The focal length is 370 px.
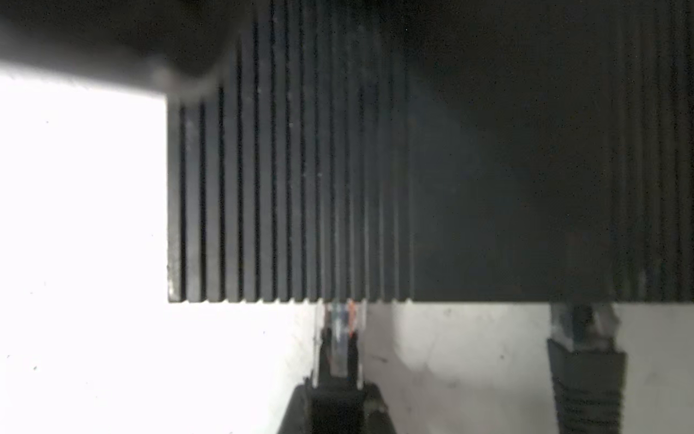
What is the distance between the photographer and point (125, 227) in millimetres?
103

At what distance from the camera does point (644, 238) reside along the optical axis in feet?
0.236

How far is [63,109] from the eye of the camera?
101 millimetres

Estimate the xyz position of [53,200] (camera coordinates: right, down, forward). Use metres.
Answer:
(-0.084, -0.005, 0.103)

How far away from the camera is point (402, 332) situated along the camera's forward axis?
0.335ft

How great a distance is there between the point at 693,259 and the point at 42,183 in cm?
15.6

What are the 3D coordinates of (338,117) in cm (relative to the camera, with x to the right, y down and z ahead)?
(-0.2, -1.9, 7.2)

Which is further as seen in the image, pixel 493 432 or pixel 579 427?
pixel 493 432

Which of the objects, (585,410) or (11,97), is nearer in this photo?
(585,410)

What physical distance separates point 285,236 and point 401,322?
0.046m

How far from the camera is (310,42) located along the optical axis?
0.072 meters

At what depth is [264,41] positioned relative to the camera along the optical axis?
72 millimetres

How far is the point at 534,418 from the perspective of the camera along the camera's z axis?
103 millimetres

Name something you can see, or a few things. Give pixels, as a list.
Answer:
- ribbed black box (522, 150)
- switch port (344, 304)

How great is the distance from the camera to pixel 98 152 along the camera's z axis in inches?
3.99

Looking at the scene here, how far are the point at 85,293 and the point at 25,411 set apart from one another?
0.121 ft

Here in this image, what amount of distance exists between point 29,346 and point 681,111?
16.9cm

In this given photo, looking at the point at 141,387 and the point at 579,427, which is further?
the point at 141,387
